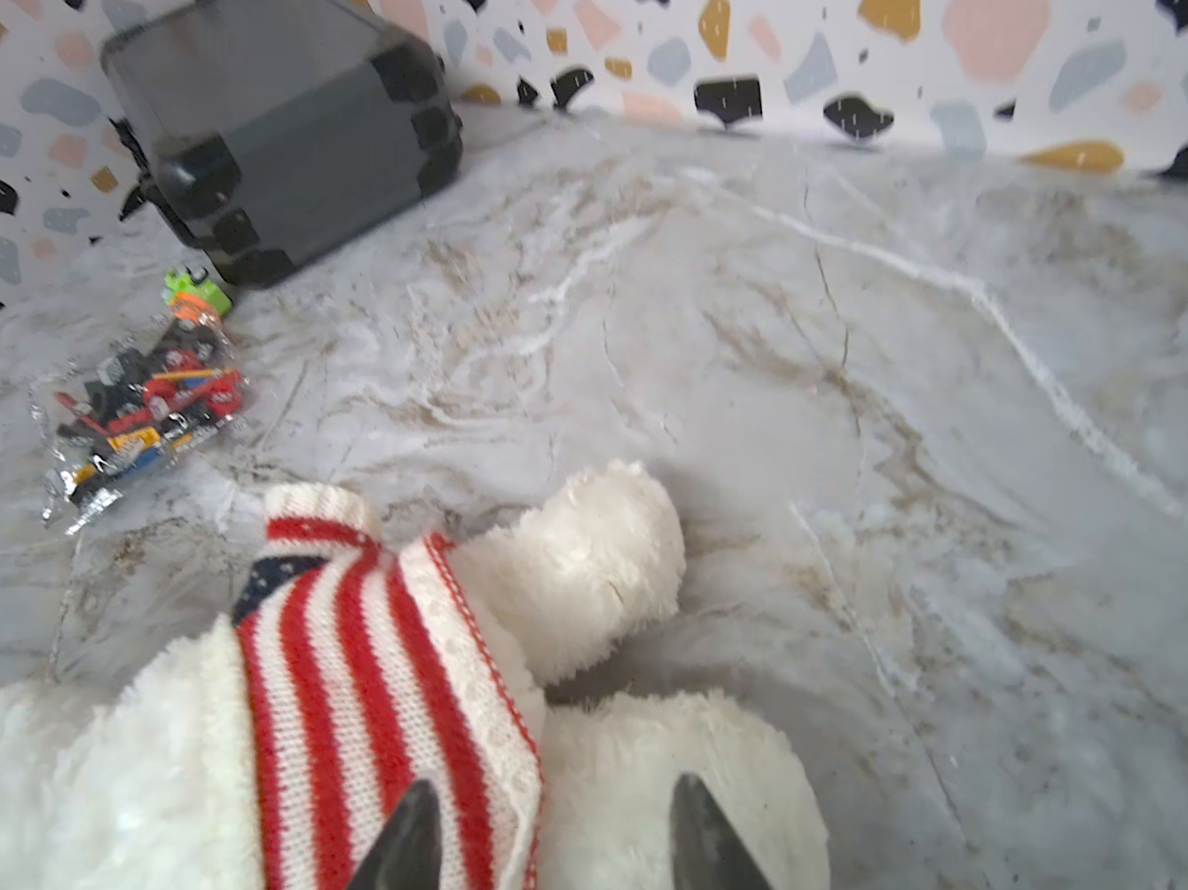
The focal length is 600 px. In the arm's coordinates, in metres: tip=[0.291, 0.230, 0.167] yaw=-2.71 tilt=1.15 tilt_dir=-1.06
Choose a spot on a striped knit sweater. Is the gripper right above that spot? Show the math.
Striped knit sweater: at (382, 705)
Going straight down, the gripper lands at: (609, 877)
Gap right in the picture ≈ -0.052 m
Gap up in the picture ≈ 0.033 m
Picture right, in the arm's axes = (cos(yaw), sin(yaw)) = (cos(-2.71), sin(-2.71)) = (-0.908, -0.418)
Picture up, in the arm's axes = (-sin(yaw), cos(yaw)) = (0.418, -0.908)
Move = gap right × picture right + gap up × picture up = -0.052 × (-0.908, -0.418) + 0.033 × (0.418, -0.908) = (0.061, -0.008) m
Goal = tip + move = (0.291, 0.230) + (0.061, -0.008) = (0.352, 0.222) m
Length of the move = √(0.061² + (-0.008)²) = 0.062 m
Lined up (within 0.02 m)? 0.062 ≥ 0.02, so no
